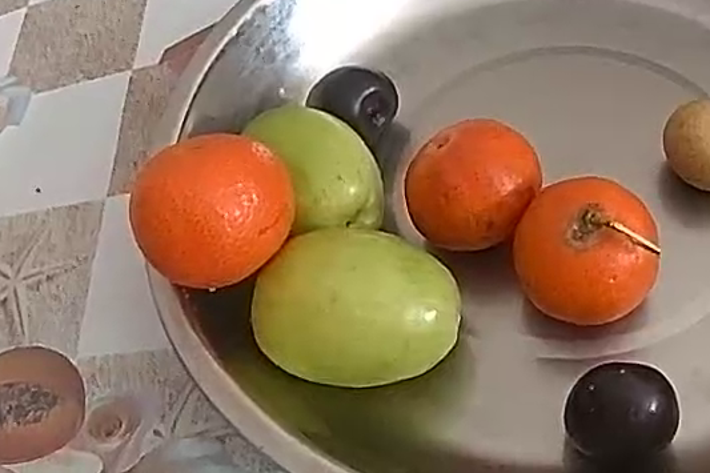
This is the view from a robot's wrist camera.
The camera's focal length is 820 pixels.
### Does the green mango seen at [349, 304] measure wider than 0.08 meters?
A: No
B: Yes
A

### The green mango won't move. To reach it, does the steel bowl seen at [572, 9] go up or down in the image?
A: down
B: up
A

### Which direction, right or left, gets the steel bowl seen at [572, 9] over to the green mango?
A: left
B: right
A

